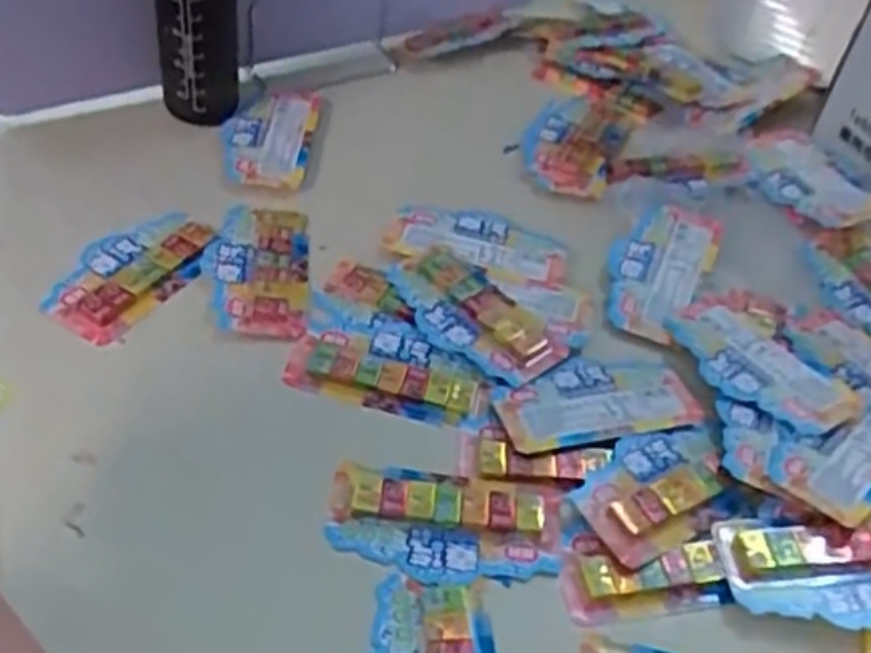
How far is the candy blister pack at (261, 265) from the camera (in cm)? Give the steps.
Edge pixels: (254, 208), (254, 337)
Physical size ≈ 10.0 cm
Size in the image = 337 − 208 = 129 px
Focal length ≈ 920 px
Depth = focal length × physical size / size in the image = 920 × 10.0 / 129 = 71.3 cm
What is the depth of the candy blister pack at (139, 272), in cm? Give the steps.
Edge pixels: (63, 325), (195, 220)
Physical size ≈ 12.7 cm
Size in the image = √((195 − 63)² + (325 − 220)²) = 169 px
Depth = focal length × physical size / size in the image = 920 × 12.7 / 169 = 69.1 cm
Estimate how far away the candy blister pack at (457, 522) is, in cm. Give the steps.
Edge pixels: (324, 526), (559, 555)
Physical size ≈ 14.9 cm
Size in the image = √((559 − 324)² + (555 − 526)²) = 237 px
Depth = focal length × physical size / size in the image = 920 × 14.9 / 237 = 57.8 cm
